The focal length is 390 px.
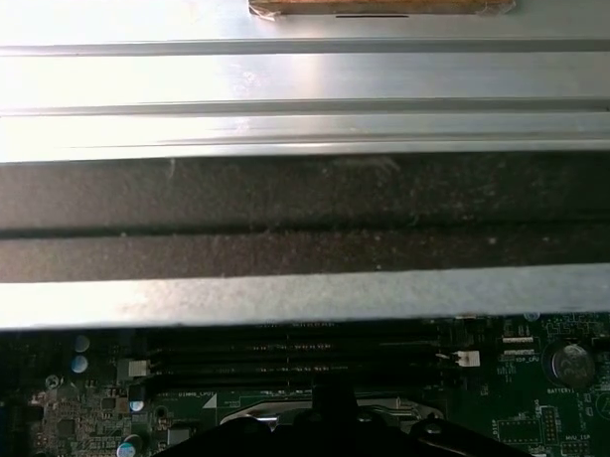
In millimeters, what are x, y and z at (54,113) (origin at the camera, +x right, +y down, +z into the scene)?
(-147, -67, 231)

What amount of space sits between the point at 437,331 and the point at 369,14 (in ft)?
0.623

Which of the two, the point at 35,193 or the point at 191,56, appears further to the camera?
the point at 191,56

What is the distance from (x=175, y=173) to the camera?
0.141ft

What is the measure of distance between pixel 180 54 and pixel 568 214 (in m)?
0.242

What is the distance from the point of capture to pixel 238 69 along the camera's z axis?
0.772 feet

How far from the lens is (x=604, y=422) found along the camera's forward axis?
0.593 feet

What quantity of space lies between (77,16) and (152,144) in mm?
96

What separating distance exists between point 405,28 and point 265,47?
0.086 m

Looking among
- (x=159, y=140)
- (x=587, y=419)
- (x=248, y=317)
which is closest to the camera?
(x=248, y=317)

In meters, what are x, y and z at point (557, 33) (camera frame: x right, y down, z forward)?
(0.157, -0.121, 0.242)

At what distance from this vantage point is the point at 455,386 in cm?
18.2

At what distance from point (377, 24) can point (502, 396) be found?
0.715 feet

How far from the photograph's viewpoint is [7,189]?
0.139 feet

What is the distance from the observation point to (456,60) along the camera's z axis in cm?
23.8

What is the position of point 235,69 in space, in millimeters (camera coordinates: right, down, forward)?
(-41, -95, 235)

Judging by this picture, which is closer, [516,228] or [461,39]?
[516,228]

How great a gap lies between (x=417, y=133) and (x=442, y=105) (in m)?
0.024

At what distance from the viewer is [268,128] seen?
230 millimetres

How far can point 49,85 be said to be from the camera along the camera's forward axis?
23.3 cm

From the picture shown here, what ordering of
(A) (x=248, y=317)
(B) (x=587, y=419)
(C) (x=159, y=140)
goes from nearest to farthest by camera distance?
1. (A) (x=248, y=317)
2. (B) (x=587, y=419)
3. (C) (x=159, y=140)

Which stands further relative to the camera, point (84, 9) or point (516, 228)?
point (84, 9)

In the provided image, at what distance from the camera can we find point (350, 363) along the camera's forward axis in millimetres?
182
